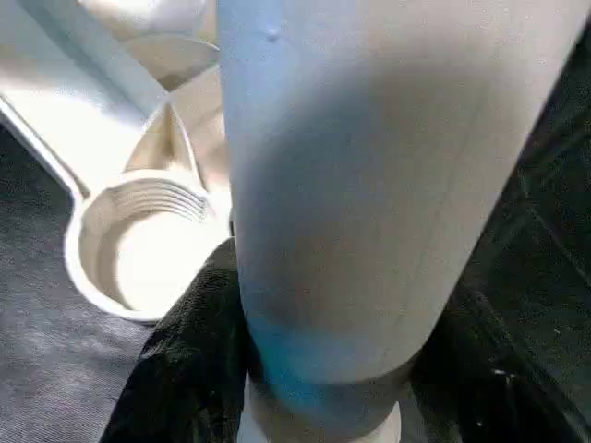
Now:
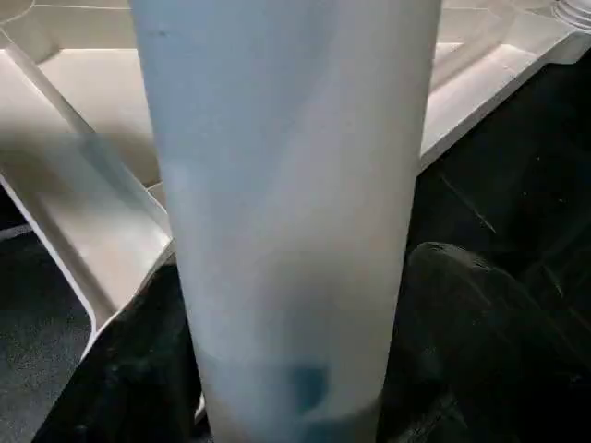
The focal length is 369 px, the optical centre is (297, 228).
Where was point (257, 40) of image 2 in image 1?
out of view
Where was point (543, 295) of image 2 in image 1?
[515, 196]
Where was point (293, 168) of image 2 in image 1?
out of view
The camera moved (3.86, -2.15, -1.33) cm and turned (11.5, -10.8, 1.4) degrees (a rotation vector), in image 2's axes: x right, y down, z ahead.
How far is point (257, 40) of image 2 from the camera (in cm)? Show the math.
In image 1: out of view, so can't triangulate
Estimated depth ~ 4.1 cm
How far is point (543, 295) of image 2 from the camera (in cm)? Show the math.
In image 1: (515, 196)
Lens distortion: small
Corrected for the turn = (515, 196) rotated by (-11.5, 10.8, -1.4) degrees = (622, 264)
Disparity in x = 622 - 543 = 79 px
Pixels from centre = 622 - 297 = 325 px
Depth = (focal length * move right - pixels from centre * move ahead) / disparity = (369 * 3.86 - 325 * (-1.33)) / 79 = (1424.34 - (-432.25)) / 79 = 1856.59 / 79 = 23.5 cm
